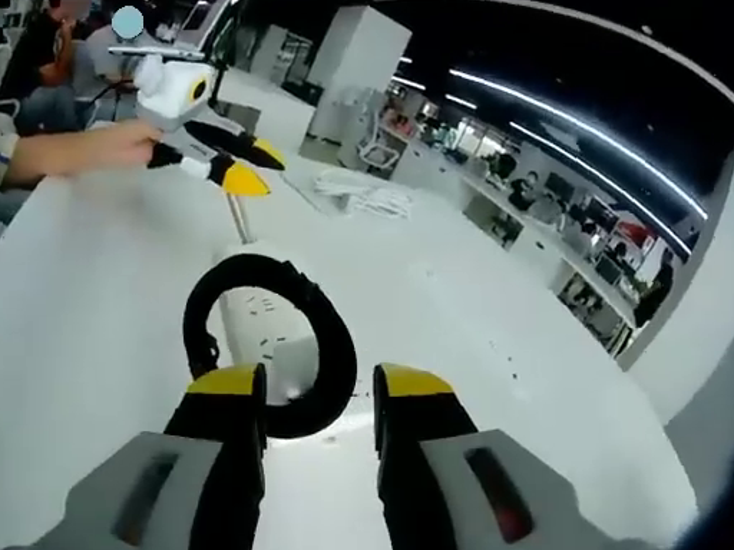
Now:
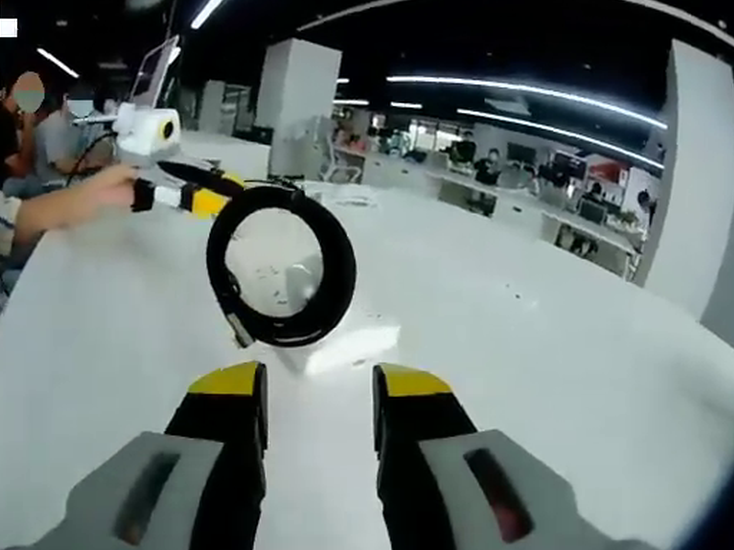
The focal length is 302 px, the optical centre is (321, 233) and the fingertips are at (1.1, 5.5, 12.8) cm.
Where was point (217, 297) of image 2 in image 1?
[189, 363]
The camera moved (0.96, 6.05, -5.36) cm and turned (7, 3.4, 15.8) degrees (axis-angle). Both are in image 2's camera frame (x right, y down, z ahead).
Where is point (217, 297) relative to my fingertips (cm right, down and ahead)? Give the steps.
Match in image 1: (189, 363)
Lens distortion: too large to triangulate
Depth ≈ 18.3 cm
Right of the camera ≈ -6.7 cm
Down from the camera ≈ 4.1 cm
From the fingertips = (right, down, depth) - fingertips = (-6.7, 4.1, 18.3) - (1.1, 5.5, 12.8) = (-7.8, -1.4, 5.5) cm
If I closed now, would that point be between the fingertips? no
